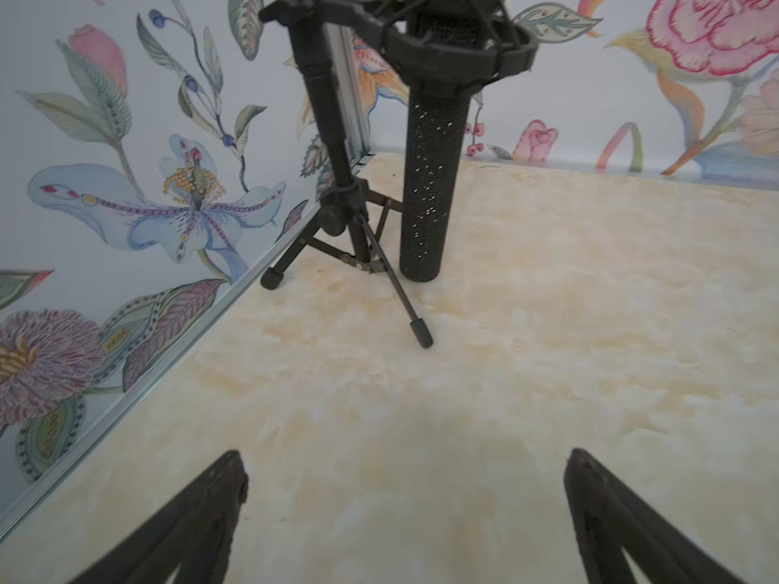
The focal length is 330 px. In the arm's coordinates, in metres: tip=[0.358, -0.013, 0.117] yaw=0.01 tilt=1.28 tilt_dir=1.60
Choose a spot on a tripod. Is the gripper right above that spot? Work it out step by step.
Tripod: pixel (341, 215)
Where the gripper would land: (426, 548)
Offset right in the picture: about -0.050 m
Offset up in the picture: about 0.176 m
Picture right, in the arm's axes = (cos(yaw), sin(yaw)) = (cos(0.01), sin(0.01)) = (1.000, 0.010)
Picture up, in the arm's axes = (-sin(yaw), cos(yaw)) = (-0.010, 1.000)
Move = offset right * picture right + offset up * picture up = -0.050 * (1.000, 0.010) + 0.176 * (-0.010, 1.000) = (-0.052, 0.175) m
Target = tip + move = (0.358, -0.013) + (-0.052, 0.175) = (0.306, 0.162) m
Distance to move = sqrt((-0.052)^2 + 0.175^2) = 0.183 m
Lined up (within 0.02 m)? 0.183 >= 0.02, so no
